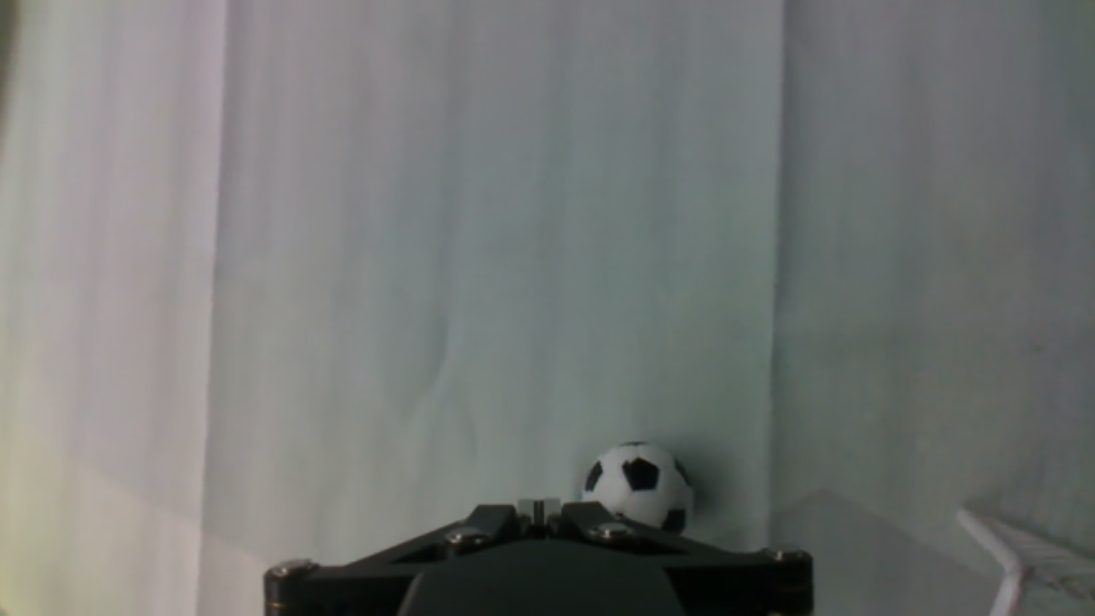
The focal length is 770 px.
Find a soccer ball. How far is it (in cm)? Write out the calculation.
Location: (637, 479)
Opposite edges: (592, 466), (693, 499)
Apparent size = sqrt((693 - 592)^2 + (499 - 466)^2) = 106 px
Actual size ≈ 3.3 cm
Depth = focal length * actual size / apparent size = 770 * 3.3 / 106 = 24.0 cm
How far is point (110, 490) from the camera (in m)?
0.315
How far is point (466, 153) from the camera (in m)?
0.287
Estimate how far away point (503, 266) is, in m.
0.280
